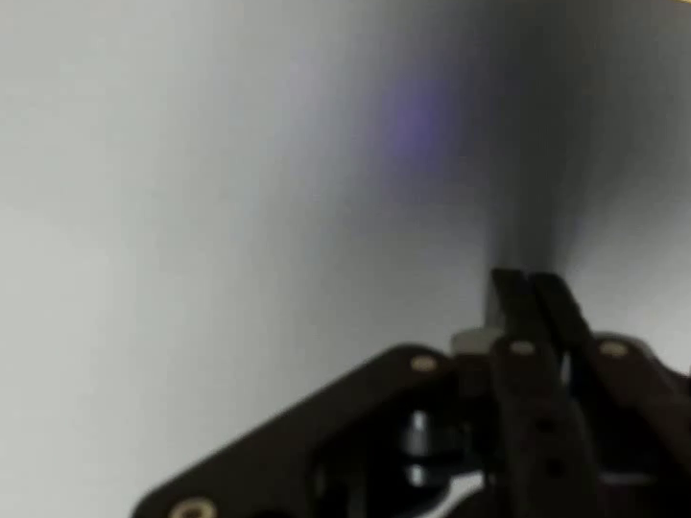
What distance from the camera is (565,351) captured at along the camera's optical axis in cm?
13.6

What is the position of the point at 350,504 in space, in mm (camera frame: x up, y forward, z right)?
(-37, 105, 1)

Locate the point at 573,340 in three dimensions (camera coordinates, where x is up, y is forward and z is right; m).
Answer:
(-0.016, 0.134, 0.044)

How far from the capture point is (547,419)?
97 millimetres

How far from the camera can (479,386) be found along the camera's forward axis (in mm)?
119

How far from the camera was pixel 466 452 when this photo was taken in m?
0.123

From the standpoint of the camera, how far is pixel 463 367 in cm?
12.8

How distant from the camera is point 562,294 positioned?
15.2 centimetres

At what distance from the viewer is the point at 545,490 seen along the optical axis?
8.2 centimetres

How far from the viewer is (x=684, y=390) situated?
0.114m

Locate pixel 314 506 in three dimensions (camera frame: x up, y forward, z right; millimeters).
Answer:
(-33, 93, -4)

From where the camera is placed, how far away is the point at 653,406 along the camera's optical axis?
0.332 feet
